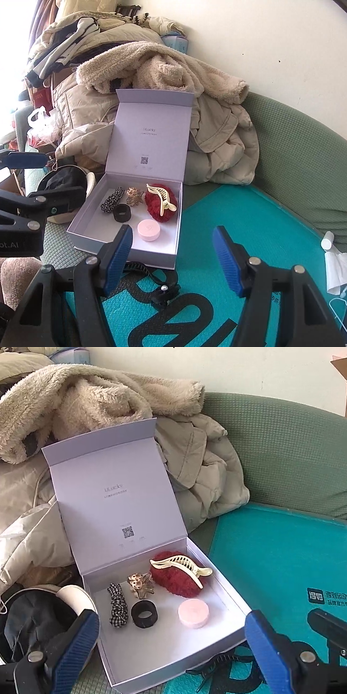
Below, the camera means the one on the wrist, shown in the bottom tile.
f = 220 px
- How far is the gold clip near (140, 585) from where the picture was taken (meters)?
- around 0.428 m
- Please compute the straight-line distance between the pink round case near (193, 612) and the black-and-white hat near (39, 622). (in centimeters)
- around 28.5 cm
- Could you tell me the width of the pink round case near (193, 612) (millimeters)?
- around 58 mm
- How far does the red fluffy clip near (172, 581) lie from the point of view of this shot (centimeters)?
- around 44.1 cm
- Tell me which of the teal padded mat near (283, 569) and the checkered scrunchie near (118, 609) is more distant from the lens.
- the teal padded mat
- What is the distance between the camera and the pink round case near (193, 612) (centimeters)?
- around 39.6 cm
